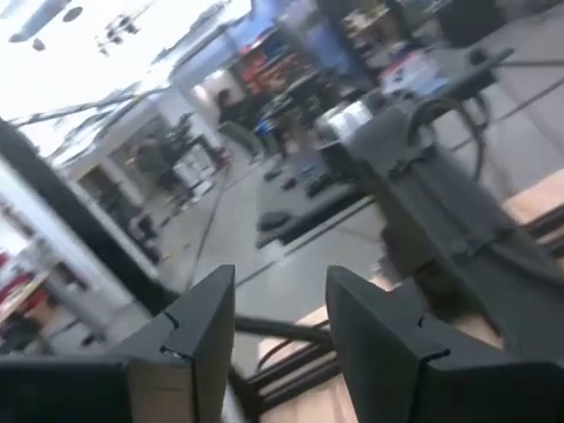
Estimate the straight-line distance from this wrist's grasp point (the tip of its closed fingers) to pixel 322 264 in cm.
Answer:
265.1

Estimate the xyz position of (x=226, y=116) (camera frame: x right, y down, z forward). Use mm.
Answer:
(-654, -1089, 4345)

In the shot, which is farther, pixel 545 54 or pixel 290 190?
pixel 545 54

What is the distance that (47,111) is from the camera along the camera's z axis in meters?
3.954

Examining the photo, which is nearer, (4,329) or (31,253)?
(4,329)

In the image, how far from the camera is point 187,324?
0.067m

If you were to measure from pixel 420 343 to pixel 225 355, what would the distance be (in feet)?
0.135

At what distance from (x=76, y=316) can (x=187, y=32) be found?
3.304 metres

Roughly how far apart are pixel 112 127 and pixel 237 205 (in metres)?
1.783

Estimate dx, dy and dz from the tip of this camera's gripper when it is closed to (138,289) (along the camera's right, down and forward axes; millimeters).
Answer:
(-212, 96, 430)

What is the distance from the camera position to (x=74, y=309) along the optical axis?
152.30 inches

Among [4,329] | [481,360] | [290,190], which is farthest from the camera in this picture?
[4,329]

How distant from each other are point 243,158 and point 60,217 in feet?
13.662

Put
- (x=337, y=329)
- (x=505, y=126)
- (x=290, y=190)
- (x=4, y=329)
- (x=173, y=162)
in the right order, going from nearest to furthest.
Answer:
(x=337, y=329)
(x=290, y=190)
(x=505, y=126)
(x=4, y=329)
(x=173, y=162)

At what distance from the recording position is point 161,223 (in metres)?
4.756

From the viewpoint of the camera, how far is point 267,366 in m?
0.719

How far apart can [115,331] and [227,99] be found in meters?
2.843

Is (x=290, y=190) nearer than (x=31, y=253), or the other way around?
(x=290, y=190)

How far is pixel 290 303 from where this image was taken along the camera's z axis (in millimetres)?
2550

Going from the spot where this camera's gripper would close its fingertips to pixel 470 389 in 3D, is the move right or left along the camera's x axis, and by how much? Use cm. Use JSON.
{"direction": "right", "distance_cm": 2.4}

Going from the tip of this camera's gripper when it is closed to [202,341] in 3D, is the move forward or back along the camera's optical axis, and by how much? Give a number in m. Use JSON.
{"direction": "back", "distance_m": 0.048}

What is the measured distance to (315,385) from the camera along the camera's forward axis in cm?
62.8

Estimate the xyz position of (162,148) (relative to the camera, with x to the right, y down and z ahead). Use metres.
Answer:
(-1.438, -0.754, 4.447)

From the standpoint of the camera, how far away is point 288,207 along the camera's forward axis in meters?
1.191

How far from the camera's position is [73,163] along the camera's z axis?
4.282 m

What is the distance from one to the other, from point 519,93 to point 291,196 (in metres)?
2.521

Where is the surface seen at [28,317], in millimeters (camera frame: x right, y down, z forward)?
(-2712, 1140, 3790)
